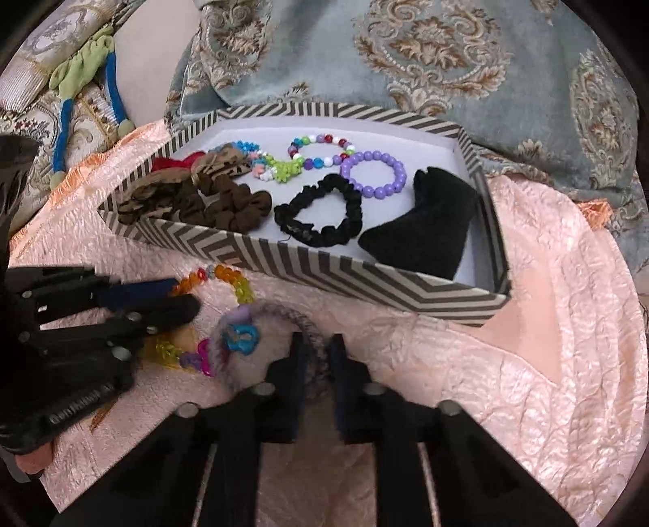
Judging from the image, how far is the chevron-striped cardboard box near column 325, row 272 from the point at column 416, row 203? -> About 8.3cm
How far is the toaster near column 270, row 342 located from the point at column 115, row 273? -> No toaster in view
